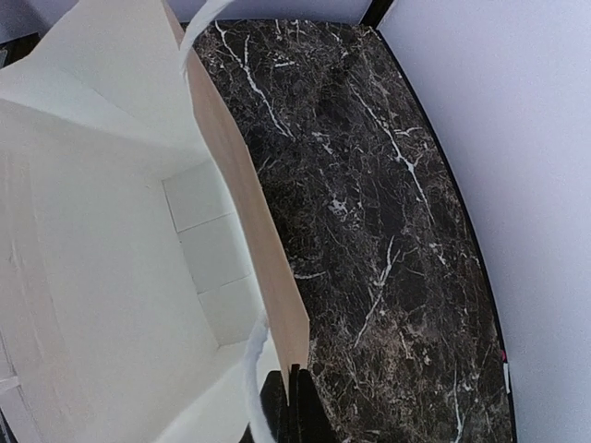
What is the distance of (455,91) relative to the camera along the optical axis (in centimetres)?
49.0

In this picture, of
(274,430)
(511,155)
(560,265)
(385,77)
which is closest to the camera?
(274,430)

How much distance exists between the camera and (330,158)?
0.459 meters

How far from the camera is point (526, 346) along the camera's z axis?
41.8 cm

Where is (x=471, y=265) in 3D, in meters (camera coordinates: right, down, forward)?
(0.314, 0.073, 0.473)

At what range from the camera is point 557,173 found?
341 millimetres

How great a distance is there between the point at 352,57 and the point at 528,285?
523 millimetres

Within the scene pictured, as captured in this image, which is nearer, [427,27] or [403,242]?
[403,242]

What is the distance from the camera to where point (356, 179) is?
46.0cm

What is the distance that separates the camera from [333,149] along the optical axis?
18.33 inches

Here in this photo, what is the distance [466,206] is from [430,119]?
186 mm

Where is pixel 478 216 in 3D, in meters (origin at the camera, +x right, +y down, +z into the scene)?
(0.349, -0.010, 0.503)

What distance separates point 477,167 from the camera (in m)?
0.486

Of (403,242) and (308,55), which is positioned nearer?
(403,242)

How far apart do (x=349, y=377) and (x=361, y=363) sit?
0.96 inches

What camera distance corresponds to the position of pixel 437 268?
45.2cm

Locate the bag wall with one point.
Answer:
[245, 194]

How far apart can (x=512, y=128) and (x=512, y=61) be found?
0.358 feet
